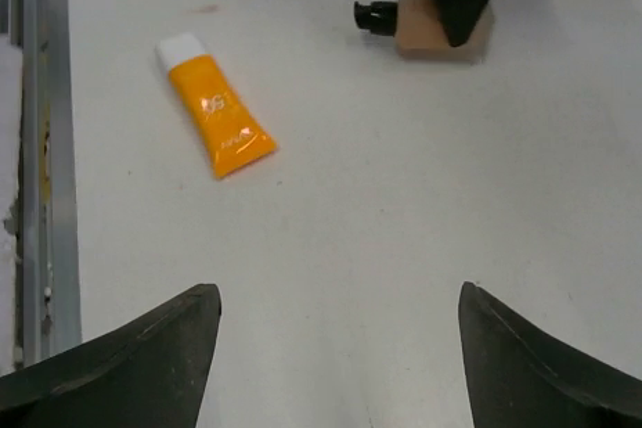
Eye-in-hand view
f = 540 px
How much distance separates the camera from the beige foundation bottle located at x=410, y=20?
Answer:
About 38.7 cm
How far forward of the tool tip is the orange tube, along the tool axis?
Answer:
About 20.0 cm
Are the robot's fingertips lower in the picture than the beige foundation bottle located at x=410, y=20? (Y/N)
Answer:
Y
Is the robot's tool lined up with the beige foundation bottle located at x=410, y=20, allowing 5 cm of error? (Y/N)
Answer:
N
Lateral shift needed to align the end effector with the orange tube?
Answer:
Left: 7.9 cm
